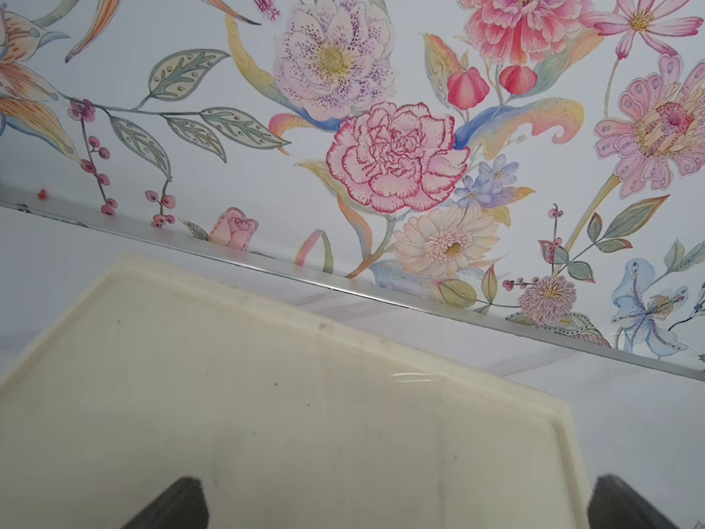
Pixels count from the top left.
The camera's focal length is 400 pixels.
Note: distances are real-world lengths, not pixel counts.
the spot at x=121, y=84 to the spot at x=66, y=44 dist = 5 centimeters.
the spot at x=306, y=280 vs the spot at x=121, y=84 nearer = The spot at x=121, y=84.
depth at the spot at x=428, y=161 = 45 centimeters.
depth at the spot at x=414, y=229 = 51 centimeters.
camera range to the spot at x=66, y=44 = 41 centimeters.
larger camera distance the spot at x=210, y=45 or the spot at x=647, y=286 = The spot at x=647, y=286.
